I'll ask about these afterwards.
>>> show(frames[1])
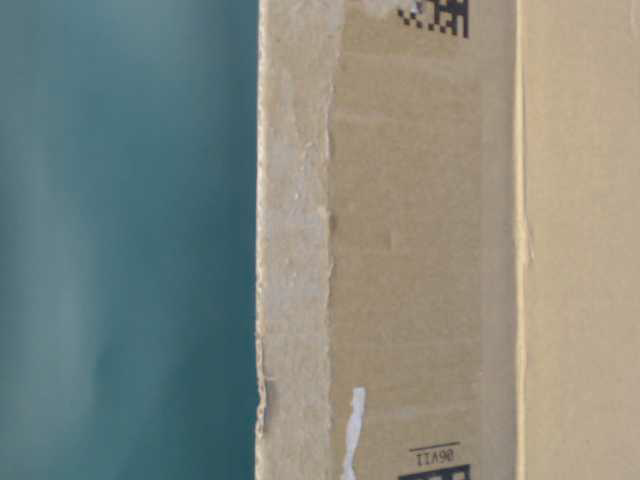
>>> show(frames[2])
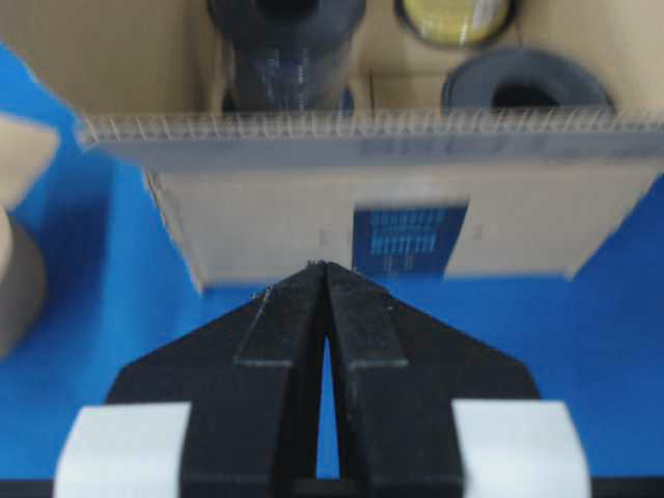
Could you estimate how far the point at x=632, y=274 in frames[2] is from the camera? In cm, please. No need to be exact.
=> 36 cm.
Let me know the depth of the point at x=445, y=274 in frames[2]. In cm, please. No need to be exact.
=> 35 cm.
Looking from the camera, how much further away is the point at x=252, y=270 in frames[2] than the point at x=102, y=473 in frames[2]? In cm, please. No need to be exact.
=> 27 cm.
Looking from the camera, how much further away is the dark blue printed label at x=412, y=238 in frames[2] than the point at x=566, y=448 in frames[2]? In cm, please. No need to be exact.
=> 24 cm.
